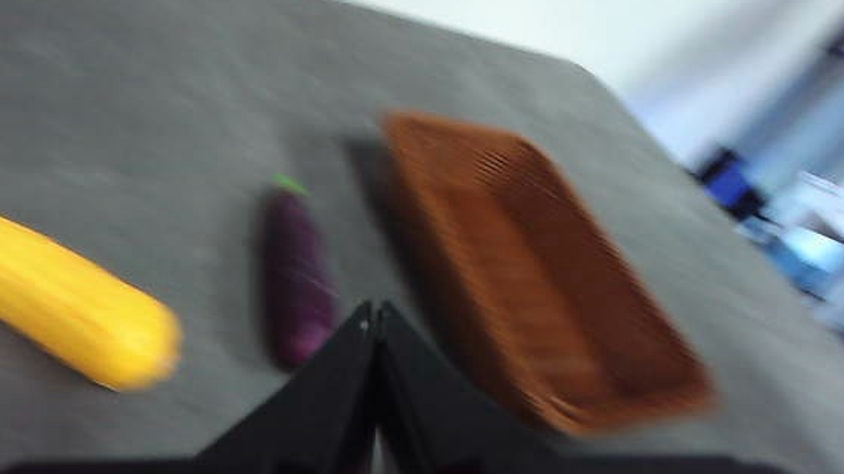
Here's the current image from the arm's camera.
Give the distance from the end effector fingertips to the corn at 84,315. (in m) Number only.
0.229

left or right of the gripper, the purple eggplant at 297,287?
left

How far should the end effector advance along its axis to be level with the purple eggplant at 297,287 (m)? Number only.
0.236

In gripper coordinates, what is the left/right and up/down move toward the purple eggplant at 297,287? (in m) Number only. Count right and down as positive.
[-0.045, 0.122]

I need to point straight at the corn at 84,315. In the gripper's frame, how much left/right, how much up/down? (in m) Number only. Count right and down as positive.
[-0.132, 0.094]

